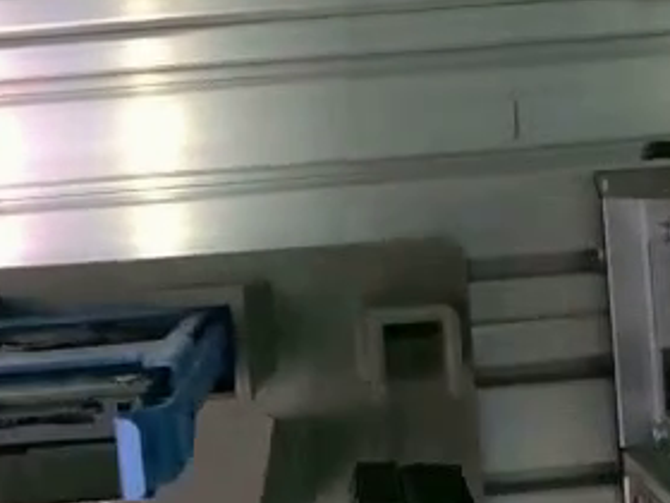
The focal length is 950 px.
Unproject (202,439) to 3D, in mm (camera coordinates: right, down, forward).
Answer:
(-48, 67, 353)

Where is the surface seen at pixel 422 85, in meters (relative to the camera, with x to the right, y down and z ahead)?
(0.033, -0.063, 0.354)

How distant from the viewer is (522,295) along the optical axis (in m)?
0.360

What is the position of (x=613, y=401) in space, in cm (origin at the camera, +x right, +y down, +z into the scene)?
(10.4, 5.5, 36.3)

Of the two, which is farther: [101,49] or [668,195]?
[101,49]

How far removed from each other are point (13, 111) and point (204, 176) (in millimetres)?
76

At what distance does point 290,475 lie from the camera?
1.168 ft

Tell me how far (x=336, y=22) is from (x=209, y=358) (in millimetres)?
145

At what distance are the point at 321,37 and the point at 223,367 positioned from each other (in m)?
0.129

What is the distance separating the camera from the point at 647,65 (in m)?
0.355

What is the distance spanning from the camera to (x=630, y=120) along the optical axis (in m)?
0.356

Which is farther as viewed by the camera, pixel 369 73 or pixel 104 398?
pixel 369 73

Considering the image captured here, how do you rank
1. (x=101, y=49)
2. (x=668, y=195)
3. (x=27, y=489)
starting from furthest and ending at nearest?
(x=101, y=49) → (x=668, y=195) → (x=27, y=489)

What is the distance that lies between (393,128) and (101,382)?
17.3 centimetres

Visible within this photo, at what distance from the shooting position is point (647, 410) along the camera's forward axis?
0.345m

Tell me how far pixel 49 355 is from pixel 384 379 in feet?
0.406

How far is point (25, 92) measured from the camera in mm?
352

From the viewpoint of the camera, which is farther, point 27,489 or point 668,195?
point 668,195

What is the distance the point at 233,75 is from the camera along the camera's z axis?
0.353 meters

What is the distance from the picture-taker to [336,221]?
356 millimetres

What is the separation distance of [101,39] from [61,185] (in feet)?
0.186

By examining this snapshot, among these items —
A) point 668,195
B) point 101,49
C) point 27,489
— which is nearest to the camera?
point 27,489

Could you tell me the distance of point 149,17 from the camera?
0.351 metres
